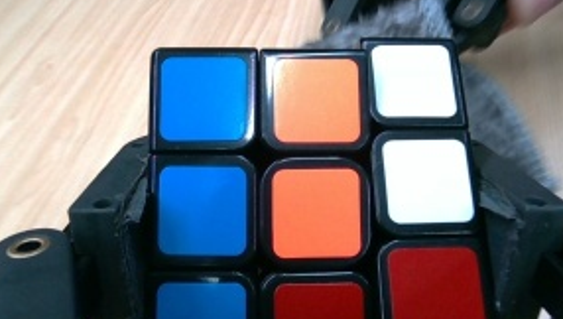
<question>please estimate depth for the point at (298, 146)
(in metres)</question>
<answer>0.085 m.</answer>
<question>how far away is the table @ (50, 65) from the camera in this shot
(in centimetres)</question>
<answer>36.6 cm.</answer>
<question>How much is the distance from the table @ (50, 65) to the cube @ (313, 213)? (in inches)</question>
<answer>14.3 in.</answer>
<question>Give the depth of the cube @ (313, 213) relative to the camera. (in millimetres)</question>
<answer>81 mm.</answer>
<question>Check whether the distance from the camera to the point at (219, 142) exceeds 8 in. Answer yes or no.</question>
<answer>No.</answer>
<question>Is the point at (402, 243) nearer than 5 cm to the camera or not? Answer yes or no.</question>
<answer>No.</answer>
